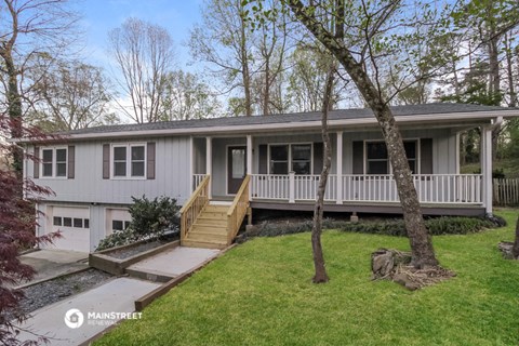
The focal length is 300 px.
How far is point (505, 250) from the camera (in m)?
5.539
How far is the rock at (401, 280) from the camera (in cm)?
450.8
